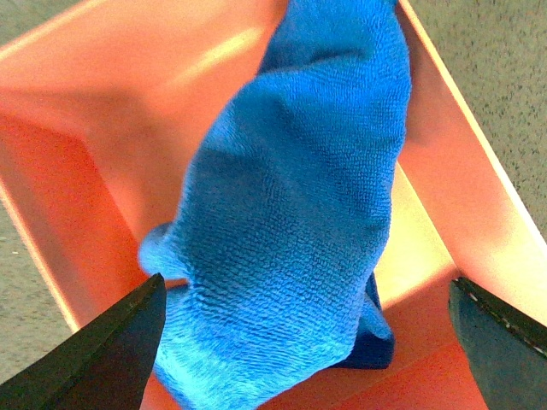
Q1. Along the viewing direction, how far away is the bright blue towel at column 291, row 222 (meters)? Tell me briefly. Not visible? Then just say "unknown".
A1. Depth: 0.160 m.

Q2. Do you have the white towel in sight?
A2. nope

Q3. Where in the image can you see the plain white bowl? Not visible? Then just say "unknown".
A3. unknown

Q4. Point to a salmon-pink bin. Not visible? Then just say "unknown".
A4. column 103, row 128

